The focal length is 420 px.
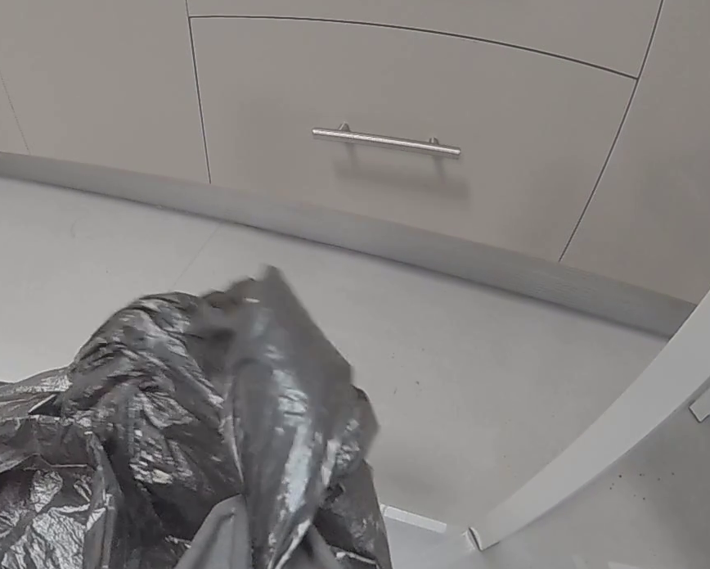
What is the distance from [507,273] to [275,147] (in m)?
0.357

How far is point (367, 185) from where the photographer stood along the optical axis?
1.617 ft

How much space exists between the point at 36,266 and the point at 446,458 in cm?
64.2

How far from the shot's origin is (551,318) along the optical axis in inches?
23.40

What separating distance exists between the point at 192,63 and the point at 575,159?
1.388 ft

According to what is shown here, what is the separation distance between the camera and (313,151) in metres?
0.478

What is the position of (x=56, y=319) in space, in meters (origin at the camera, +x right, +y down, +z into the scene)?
(-0.402, 0.050, 0.483)

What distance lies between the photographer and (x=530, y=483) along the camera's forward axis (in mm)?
304

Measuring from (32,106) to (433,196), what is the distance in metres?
0.609

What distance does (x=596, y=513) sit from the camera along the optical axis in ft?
1.333

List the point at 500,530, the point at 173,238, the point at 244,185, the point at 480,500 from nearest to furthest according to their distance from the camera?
1. the point at 500,530
2. the point at 480,500
3. the point at 244,185
4. the point at 173,238

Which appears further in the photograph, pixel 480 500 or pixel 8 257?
pixel 8 257

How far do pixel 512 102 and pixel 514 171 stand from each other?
7.4 centimetres

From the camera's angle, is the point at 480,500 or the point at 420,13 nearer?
the point at 420,13

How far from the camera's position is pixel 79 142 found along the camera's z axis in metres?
0.538

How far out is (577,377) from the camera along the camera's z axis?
0.529 metres

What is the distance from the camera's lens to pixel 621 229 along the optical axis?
0.448 metres

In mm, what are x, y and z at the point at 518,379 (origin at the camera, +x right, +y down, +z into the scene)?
(203, 114, 517)

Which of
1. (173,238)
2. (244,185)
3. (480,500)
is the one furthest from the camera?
(173,238)

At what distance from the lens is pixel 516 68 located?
0.368 m

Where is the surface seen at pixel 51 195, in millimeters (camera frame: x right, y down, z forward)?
(-582, -179, 679)

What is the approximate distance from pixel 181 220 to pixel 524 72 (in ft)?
1.768

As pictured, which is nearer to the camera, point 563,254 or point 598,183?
point 598,183
